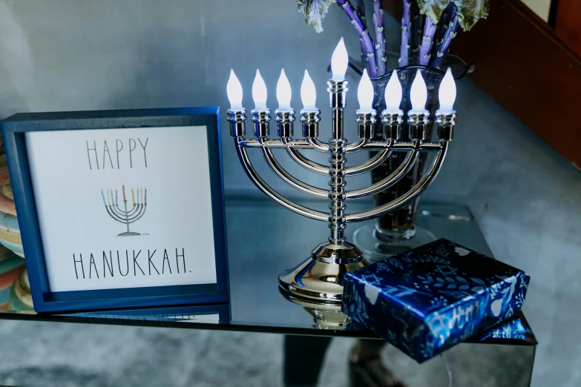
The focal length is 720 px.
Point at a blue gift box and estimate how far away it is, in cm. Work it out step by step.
Pixel: (433, 296)
Edge pixels: (343, 305), (527, 286)
Size in pixels = √((527 - 343)² + (305 - 286)²) = 185 px
True size ≈ 18.9 cm
Depth = focal length × true size / size in pixels = 720 × 18.9 / 185 = 73.6 cm
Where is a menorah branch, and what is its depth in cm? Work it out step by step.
Pixel: (407, 194)
Edge pixels: (349, 222), (447, 147)
Size in pixels = √((447 - 349)² + (222 - 147)²) = 123 px
True size ≈ 14.2 cm
Depth = focal length × true size / size in pixels = 720 × 14.2 / 123 = 83.1 cm
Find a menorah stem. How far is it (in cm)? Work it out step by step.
Pixel: (337, 162)
Edge pixels: (336, 244), (337, 81)
Size in pixels = √((337 - 336)² + (244 - 81)²) = 163 px
True size ≈ 18.5 cm
Depth = focal length × true size / size in pixels = 720 × 18.5 / 163 = 81.7 cm
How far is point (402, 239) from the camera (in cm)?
97.9
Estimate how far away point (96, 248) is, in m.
0.818
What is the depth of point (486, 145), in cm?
103.5
